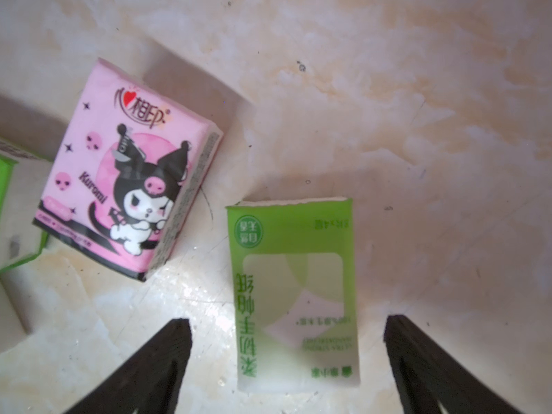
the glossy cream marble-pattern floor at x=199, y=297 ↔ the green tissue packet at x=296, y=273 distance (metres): 0.06
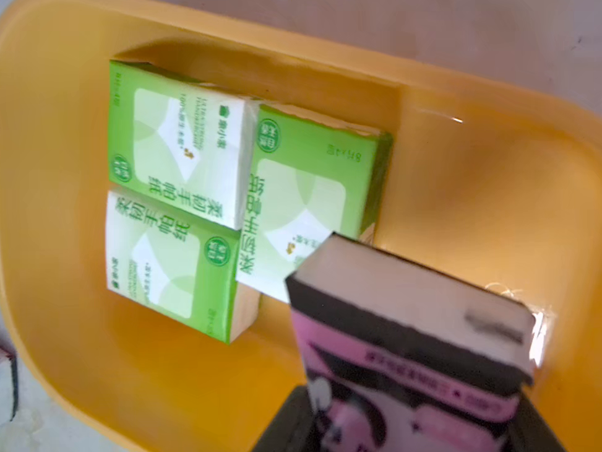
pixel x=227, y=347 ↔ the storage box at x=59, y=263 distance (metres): 0.08
